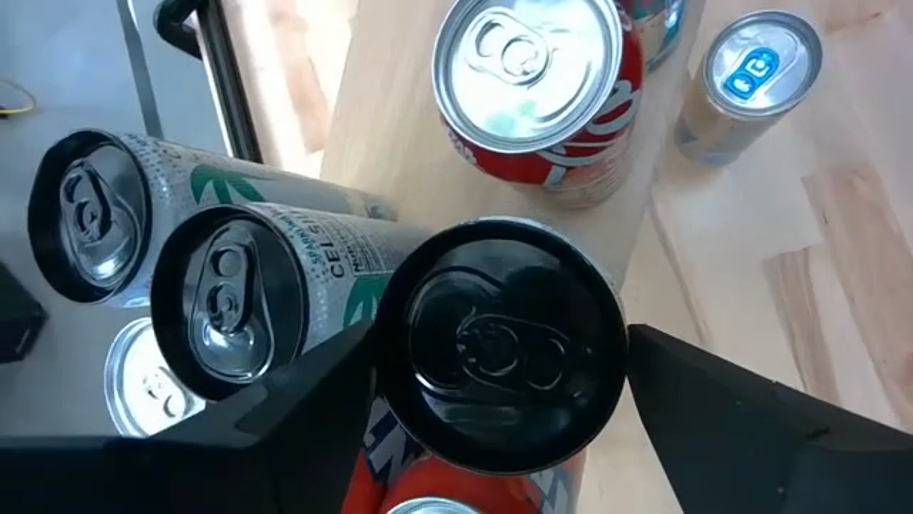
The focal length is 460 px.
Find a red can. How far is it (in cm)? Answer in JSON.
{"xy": [539, 493], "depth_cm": 15.2}
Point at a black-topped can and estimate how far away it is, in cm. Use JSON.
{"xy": [502, 333], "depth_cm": 10.0}
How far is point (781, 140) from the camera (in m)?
0.33
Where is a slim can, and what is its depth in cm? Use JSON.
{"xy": [121, 186], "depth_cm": 13.4}
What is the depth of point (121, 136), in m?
0.14
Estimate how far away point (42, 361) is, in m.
1.85
